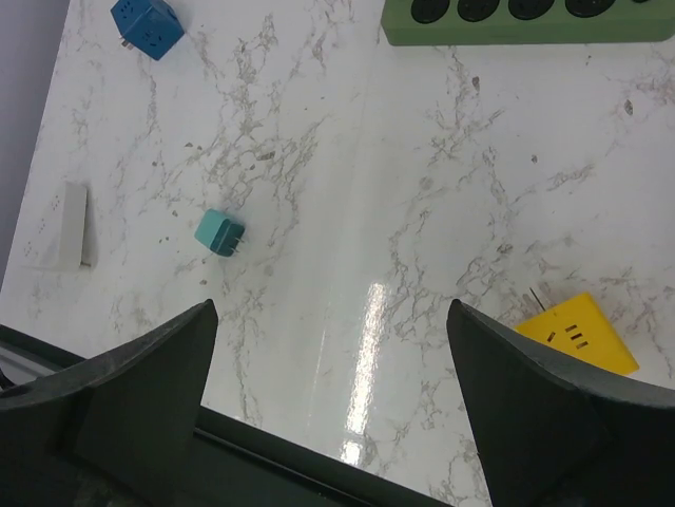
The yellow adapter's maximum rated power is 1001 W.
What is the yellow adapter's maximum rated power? 1001 W
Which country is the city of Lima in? Lima is in Peru.
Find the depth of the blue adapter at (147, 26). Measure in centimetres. 53.6
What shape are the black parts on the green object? Round
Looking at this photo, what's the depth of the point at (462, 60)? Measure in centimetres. 40.2
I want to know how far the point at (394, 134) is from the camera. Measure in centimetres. 42.0
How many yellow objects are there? There is one yellow object.
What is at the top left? A blue cube-shaped plug adapter
